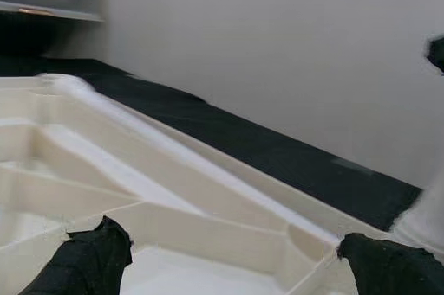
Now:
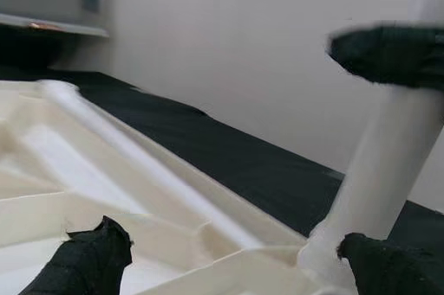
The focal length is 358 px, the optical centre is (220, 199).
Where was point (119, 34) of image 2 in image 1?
[114, 18]
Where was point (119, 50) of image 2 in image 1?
[114, 36]
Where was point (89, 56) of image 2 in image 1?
[83, 42]
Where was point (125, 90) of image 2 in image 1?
[124, 78]
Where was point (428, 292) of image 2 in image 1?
on the gripper
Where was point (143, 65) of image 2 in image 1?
[140, 51]
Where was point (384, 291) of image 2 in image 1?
on the gripper
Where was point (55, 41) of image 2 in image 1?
[47, 26]
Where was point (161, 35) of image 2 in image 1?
[159, 19]
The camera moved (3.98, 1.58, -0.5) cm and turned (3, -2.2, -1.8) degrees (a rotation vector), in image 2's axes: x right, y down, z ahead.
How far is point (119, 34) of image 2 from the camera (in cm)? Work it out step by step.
Match in image 1: (114, 18)
Lens distortion: small
Without the rotation = (114, 18) rotated by (-3, 2.2, 1.8) degrees = (136, 40)
Shift in x = 136 − 119 = 17 px
Pixels from centre = 136 − 220 = -84 px
Depth = (focal length × move right − pixels from centre × move ahead) / shift = (358 × 3.98 − (-84) × (-0.5)) / 17 = (1424.84 − 42) / 17 = 1382.84 / 17 = 81.3 cm
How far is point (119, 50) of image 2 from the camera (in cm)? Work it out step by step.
Match in image 1: (114, 36)
Lens distortion: small
Without the rotation = (114, 36) rotated by (-3, 2.2, 1.8) degrees = (136, 57)
Shift in x = 136 − 119 = 17 px
Pixels from centre = 136 − 220 = -84 px
Depth = (focal length × move right − pixels from centre × move ahead) / shift = (358 × 3.98 − (-84) × (-0.5)) / 17 = (1424.84 − 42) / 17 = 1382.84 / 17 = 81.3 cm
